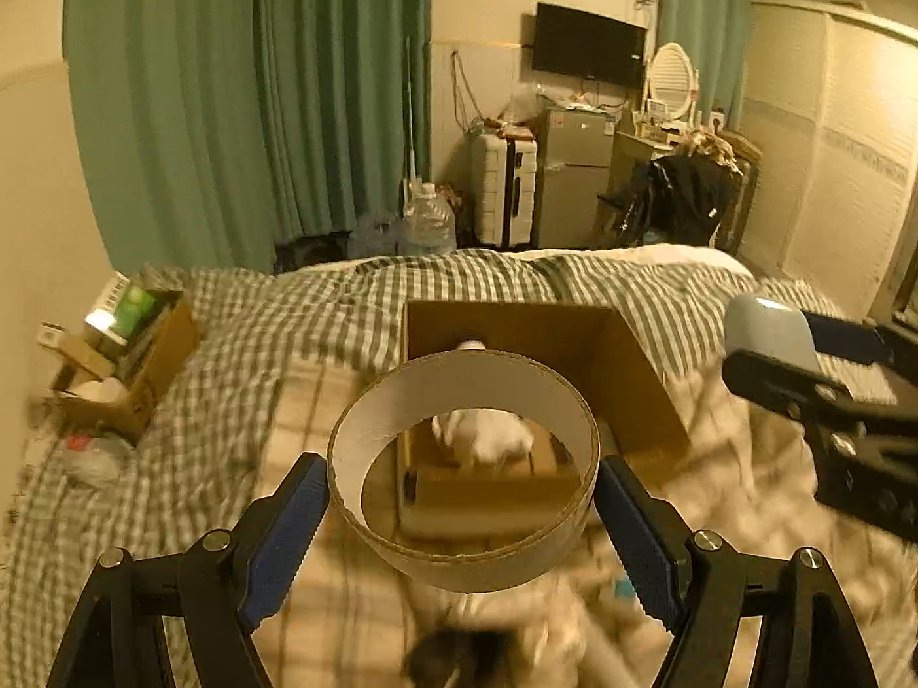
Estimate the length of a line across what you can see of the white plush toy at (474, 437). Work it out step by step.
Actual size ≈ 7.6 cm
Opposite edges: (441, 444), (529, 428)
Size in pixels = √((529 - 441)² + (444 - 428)²) = 89 px
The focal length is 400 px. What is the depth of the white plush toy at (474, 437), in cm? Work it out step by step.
Distance = focal length · actual size / size in pixels = 400 · 7.6 / 89 = 34.2 cm
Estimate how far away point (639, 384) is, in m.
0.350
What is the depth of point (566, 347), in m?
0.424
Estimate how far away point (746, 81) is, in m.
1.859
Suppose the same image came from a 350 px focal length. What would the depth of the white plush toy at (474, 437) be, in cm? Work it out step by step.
Distance = focal length · actual size / size in pixels = 350 · 7.6 / 89 = 29.9 cm
